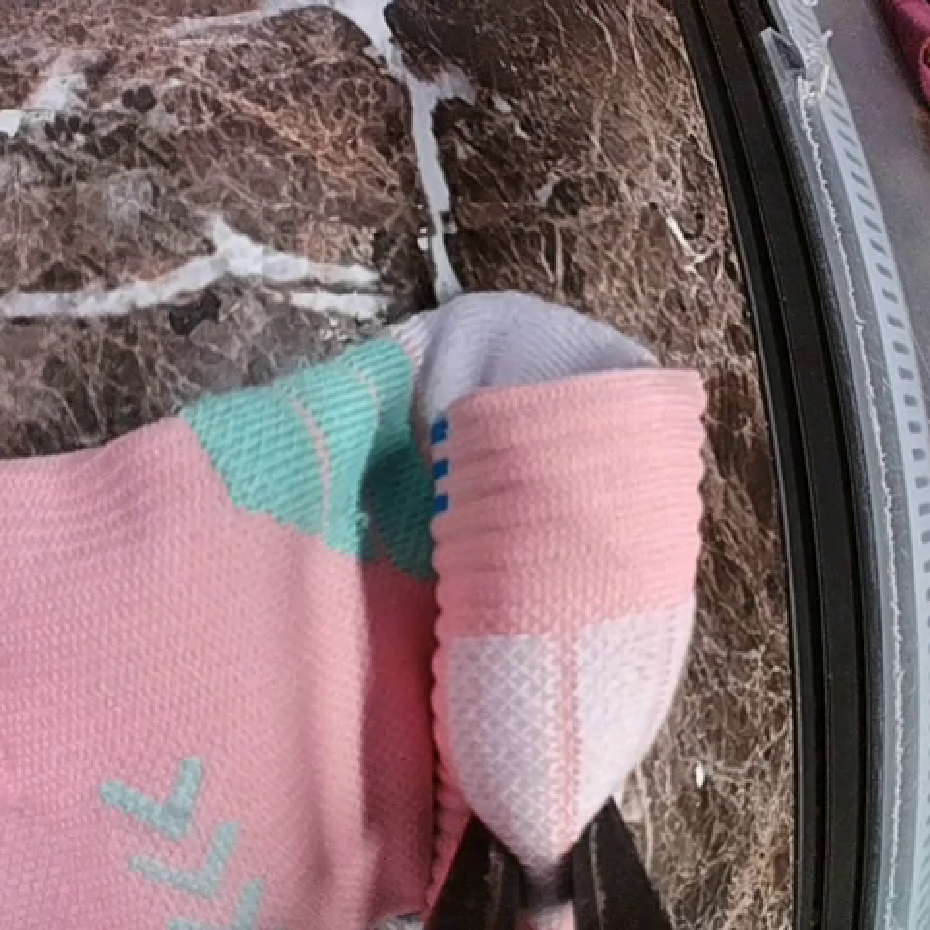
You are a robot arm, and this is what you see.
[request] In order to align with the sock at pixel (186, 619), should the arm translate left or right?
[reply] left
